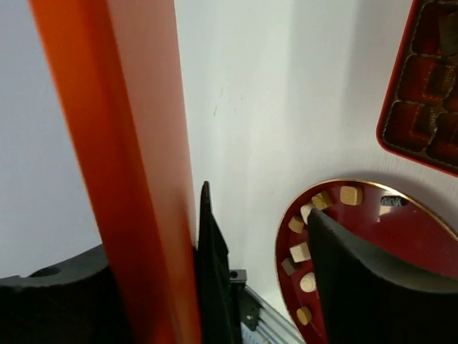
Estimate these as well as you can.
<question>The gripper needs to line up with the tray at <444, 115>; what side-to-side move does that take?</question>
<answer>right 18.0 cm</answer>
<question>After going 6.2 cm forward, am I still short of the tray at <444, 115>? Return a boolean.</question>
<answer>true</answer>
